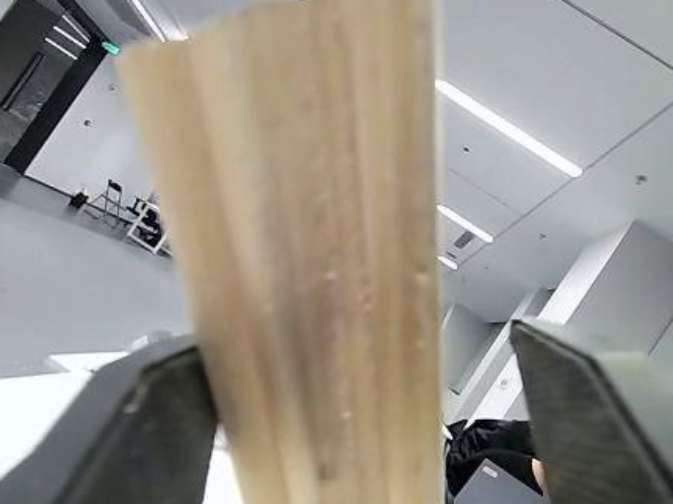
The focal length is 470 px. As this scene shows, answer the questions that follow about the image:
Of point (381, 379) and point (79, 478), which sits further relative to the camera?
point (381, 379)

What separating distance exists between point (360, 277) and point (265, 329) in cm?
1.7

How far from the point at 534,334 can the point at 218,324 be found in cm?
5.6

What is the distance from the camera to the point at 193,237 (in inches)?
3.04

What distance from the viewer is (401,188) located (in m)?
0.071

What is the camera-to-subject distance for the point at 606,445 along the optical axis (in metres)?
0.061

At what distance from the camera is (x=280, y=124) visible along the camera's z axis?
69 millimetres

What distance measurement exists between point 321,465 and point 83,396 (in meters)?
0.040

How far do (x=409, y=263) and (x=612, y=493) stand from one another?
0.138ft

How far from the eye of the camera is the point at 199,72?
0.071 metres

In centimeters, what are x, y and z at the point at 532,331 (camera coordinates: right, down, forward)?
(3.7, 1.5, 8.6)

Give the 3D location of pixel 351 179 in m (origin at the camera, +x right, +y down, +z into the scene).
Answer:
(0.002, -0.010, 0.071)

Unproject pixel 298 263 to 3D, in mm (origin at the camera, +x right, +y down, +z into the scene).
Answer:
(-6, 2, 72)

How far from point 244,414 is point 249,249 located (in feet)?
0.102

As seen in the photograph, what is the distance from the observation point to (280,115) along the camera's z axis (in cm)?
6.9

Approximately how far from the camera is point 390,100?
0.068 meters

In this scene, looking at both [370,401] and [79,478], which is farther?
[370,401]

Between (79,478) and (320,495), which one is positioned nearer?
(79,478)

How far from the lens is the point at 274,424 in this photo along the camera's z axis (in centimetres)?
8.0

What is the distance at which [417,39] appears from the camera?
0.065 m
